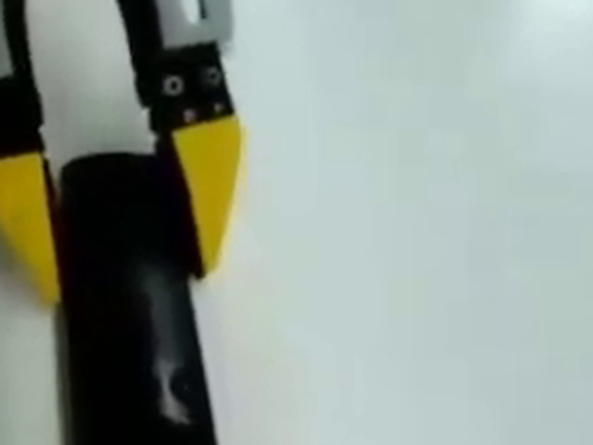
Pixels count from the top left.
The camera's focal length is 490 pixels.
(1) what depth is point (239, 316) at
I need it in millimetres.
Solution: about 159 mm
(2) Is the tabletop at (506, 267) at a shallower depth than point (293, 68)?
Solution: yep
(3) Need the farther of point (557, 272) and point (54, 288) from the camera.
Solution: point (557, 272)
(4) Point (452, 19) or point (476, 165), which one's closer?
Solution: point (476, 165)
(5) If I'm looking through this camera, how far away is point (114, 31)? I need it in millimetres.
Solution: about 229 mm
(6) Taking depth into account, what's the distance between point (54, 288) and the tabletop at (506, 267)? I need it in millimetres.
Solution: about 186 mm
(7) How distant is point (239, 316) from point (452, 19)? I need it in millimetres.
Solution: about 293 mm
